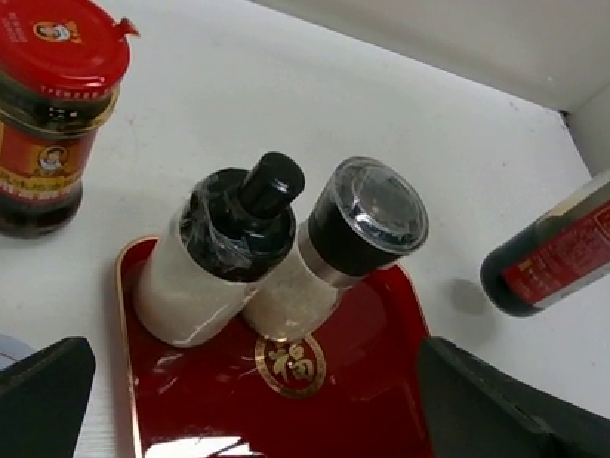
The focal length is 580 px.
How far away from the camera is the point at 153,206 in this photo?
407 millimetres

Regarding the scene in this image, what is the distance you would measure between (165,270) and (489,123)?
0.541 meters

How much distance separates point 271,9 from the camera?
672 mm

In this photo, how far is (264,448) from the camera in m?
0.345

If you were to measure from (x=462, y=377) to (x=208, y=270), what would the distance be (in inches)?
7.52

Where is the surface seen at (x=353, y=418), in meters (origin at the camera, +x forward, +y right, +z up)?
(0.391, 0.033, -0.131)

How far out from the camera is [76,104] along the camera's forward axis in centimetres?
26.4

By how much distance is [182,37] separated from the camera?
524mm

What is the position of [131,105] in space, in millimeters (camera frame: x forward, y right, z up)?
(448, -134, 94)

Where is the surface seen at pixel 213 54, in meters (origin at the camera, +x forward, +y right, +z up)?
(0.534, -0.083, 0.157)

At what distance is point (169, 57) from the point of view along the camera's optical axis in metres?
0.502

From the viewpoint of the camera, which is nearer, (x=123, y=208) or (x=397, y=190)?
(x=397, y=190)

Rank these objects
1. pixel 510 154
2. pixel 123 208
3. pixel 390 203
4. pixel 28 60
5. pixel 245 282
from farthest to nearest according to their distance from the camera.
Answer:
1. pixel 510 154
2. pixel 123 208
3. pixel 390 203
4. pixel 245 282
5. pixel 28 60

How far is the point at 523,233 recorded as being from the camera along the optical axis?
478 millimetres

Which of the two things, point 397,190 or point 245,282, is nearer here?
point 245,282

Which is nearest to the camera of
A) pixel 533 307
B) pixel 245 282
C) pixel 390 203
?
pixel 245 282

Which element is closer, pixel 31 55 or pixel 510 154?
pixel 31 55

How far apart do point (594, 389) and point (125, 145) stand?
0.481 m

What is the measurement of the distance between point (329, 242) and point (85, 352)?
192 millimetres

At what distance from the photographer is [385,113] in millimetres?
628

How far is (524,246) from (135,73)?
0.340m

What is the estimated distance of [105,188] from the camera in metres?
0.394

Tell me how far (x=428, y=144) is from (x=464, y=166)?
0.049 m
